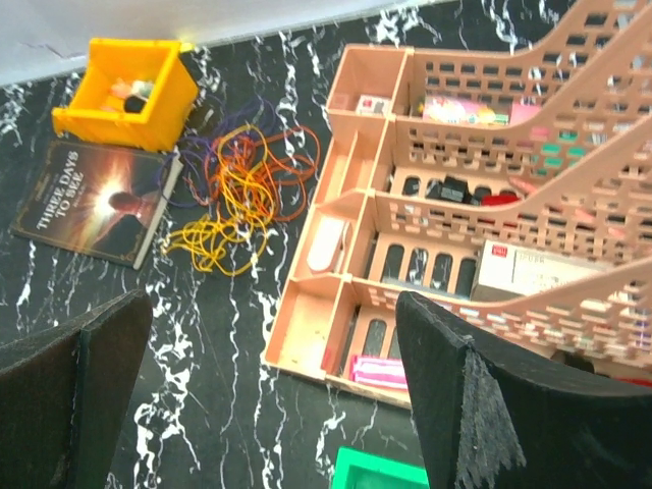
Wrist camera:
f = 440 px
Where along the depth axis is the spot at column 482, row 151, counting from the camera? [metres]
0.441
What's the distance to the spot at column 299, row 170 from the camera position? [metres]
0.517
The spot at column 623, row 376 or the spot at column 441, row 95: which one is nearer the camera?
spot at column 623, row 376
Give me the range from the camera to the spot at column 117, row 431. [metres]
0.117
depth from camera for the spot at column 127, row 222
[metres]
0.520
What distance is the spot at column 295, row 29 from the camera at? [metres]
0.605
Estimate the real-world distance between the spot at column 295, row 29 and the spot at column 117, row 431. [metres]
0.599
